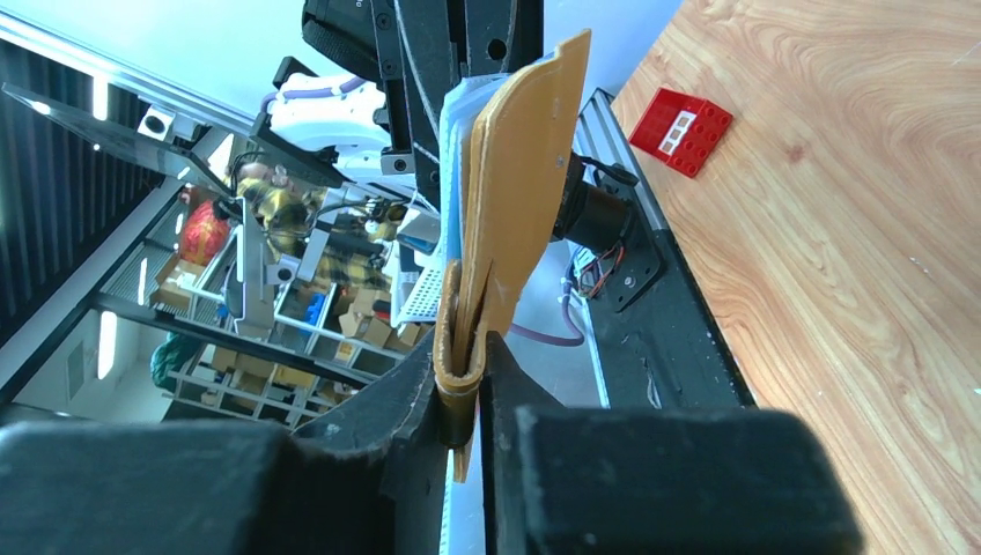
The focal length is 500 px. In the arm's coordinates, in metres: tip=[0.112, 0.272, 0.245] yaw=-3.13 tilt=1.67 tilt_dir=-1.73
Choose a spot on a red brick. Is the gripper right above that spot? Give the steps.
Red brick: pixel (680, 130)
Going straight down, the gripper lands at: (929, 514)
Gap right in the picture ~ 0.025 m, ignoring height (the point only appears left of the landing spot because of the viewpoint)
Gap up in the picture ~ 0.329 m
Picture right, in the arm's axes = (cos(yaw), sin(yaw)) = (cos(-3.13), sin(-3.13)) = (-1.000, -0.012)
Picture up, in the arm's axes = (-sin(yaw), cos(yaw)) = (0.012, -1.000)
Move = gap right * picture right + gap up * picture up = 0.025 * (-1.000, -0.012) + 0.329 * (0.012, -1.000) = (-0.021, -0.329) m
New position = tip + move = (0.112, 0.272) + (-0.021, -0.329) = (0.091, -0.057) m
Length of the move = sqrt((-0.021)**2 + (-0.329)**2) = 0.330 m
Lined up (within 0.02 m)? 0.330 >= 0.02, so no
